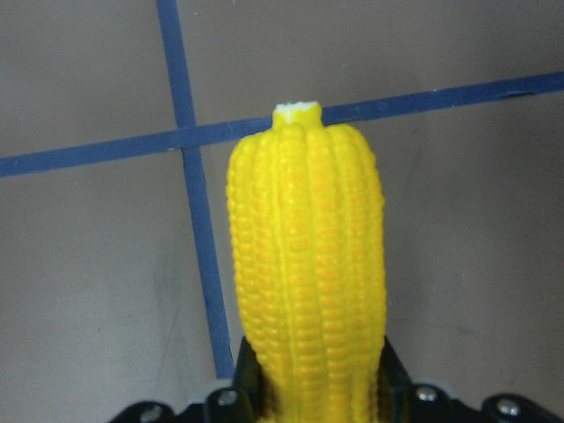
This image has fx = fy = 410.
Operator: Give me the depth of the surface at (51, 133). Give it in m. Leave out the unit.
Robot: 0.211
Operator: Does the camera see the surface at (358, 323) from a shorter distance than the surface at (140, 53)?
Robot: Yes
Operator: how far away is the surface at (204, 20) from the camera in this shot
Give it in m. Leave out the unit.
Robot: 0.210
